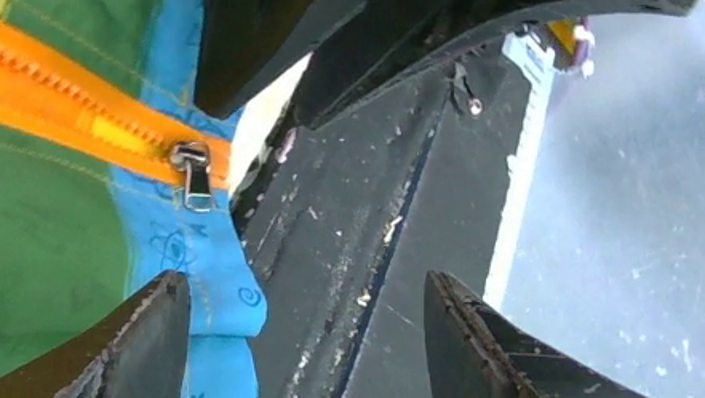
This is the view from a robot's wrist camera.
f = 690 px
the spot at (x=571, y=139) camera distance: 41.0 centimeters
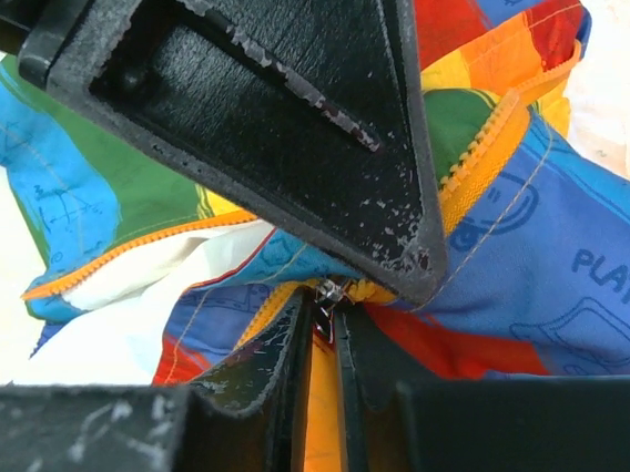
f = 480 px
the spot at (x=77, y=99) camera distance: 7.2 centimeters
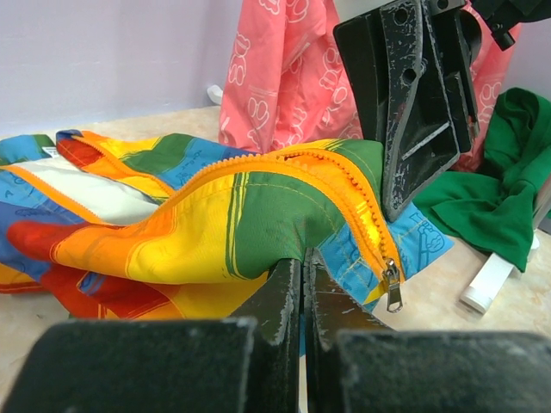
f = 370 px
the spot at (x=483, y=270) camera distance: 43.1 centimeters
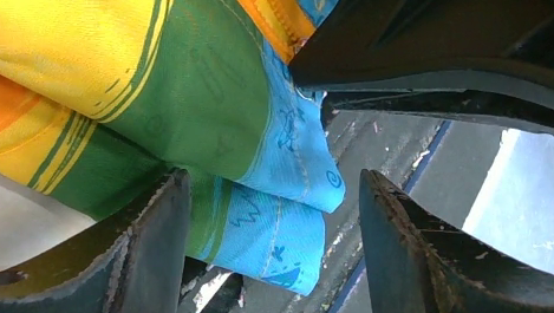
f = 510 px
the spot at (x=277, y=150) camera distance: 16.3 centimeters
